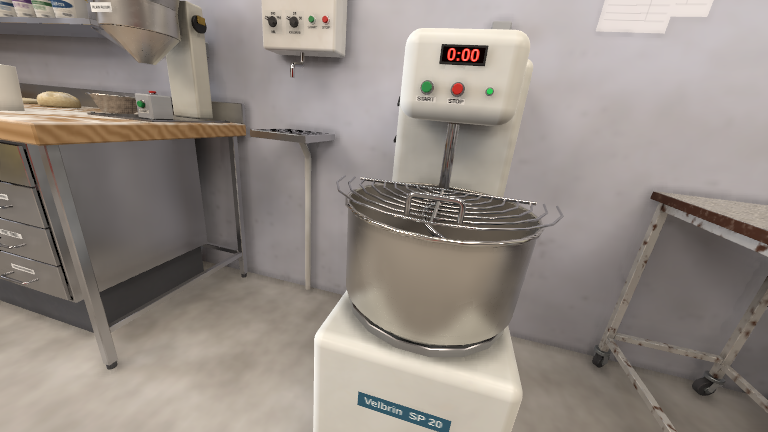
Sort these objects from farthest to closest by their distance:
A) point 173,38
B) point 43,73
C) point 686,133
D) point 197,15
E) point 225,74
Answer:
point 43,73 → point 225,74 → point 197,15 → point 173,38 → point 686,133

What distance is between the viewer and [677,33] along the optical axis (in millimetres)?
962

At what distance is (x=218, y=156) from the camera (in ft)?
5.248

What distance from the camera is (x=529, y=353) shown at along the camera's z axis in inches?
53.14

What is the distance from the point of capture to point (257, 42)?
4.428 ft

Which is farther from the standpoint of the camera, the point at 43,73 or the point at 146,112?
the point at 43,73

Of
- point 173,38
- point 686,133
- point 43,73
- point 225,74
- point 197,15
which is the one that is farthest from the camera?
point 43,73

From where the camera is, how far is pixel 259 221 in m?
1.659

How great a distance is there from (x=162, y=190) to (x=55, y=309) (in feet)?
2.212

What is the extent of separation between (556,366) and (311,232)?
1361 millimetres

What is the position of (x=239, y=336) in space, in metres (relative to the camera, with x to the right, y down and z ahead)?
(-0.658, 0.548, 1.290)

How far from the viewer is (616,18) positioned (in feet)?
3.246

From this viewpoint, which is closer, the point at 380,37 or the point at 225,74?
the point at 380,37

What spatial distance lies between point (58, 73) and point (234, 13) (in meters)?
1.339

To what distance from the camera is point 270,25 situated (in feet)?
3.877

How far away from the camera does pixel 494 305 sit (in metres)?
0.598

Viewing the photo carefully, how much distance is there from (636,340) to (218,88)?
7.535ft

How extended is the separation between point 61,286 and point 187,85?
3.188 feet

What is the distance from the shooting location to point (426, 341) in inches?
23.89

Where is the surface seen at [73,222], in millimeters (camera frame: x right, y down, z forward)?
(-977, 20, 893)

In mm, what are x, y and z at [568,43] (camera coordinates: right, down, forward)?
(681, -636, 1046)

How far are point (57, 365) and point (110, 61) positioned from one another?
1563 millimetres

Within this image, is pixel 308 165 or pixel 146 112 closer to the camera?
pixel 146 112
